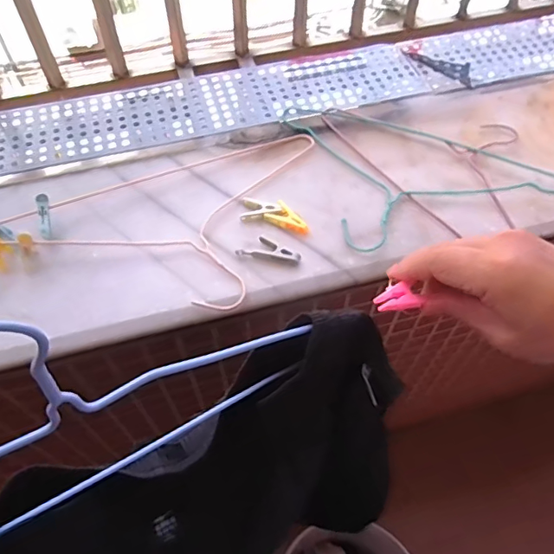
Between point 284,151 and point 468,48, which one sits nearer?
point 284,151

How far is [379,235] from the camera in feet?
2.062

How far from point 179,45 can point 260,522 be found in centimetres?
73.6

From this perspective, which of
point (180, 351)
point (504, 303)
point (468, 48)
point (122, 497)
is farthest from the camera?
point (468, 48)

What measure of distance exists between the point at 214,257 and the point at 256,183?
13.9 centimetres

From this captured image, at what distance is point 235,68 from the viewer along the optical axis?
85.2 cm

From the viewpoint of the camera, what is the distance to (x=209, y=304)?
0.579 m

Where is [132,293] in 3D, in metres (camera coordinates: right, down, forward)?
(-0.175, 0.019, 0.591)

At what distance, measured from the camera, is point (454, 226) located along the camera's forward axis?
64.1cm

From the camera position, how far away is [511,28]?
93.8 cm

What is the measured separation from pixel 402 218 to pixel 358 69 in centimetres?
34.9

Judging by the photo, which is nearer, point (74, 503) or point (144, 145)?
point (74, 503)

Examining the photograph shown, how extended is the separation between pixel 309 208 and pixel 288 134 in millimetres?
155

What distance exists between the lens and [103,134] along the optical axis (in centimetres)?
74.9

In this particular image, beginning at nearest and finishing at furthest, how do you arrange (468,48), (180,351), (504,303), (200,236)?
(504,303) → (200,236) → (180,351) → (468,48)

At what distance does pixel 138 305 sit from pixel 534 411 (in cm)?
109.0

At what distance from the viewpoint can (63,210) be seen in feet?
2.184

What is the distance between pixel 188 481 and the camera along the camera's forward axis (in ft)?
1.280

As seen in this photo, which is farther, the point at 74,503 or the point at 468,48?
the point at 468,48

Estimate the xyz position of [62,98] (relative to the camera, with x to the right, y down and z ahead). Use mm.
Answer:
(-360, -301, 801)

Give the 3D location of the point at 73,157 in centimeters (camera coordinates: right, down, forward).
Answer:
(-31.1, -18.3, 73.1)

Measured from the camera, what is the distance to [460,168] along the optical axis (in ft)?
2.303

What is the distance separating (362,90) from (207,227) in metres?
0.384
